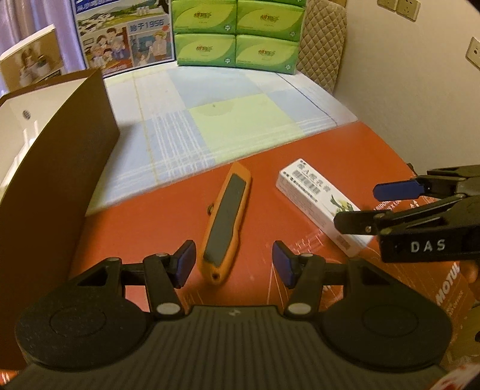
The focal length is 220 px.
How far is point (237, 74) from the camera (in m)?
0.426
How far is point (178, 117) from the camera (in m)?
0.332
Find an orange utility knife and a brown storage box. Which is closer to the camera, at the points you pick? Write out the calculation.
Orange utility knife: pixel (226, 224), depth ≈ 21.2 cm
Brown storage box: pixel (57, 168), depth ≈ 16.7 cm
Depths: 16.7 < 21.2
Closer: brown storage box
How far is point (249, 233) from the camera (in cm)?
22.8
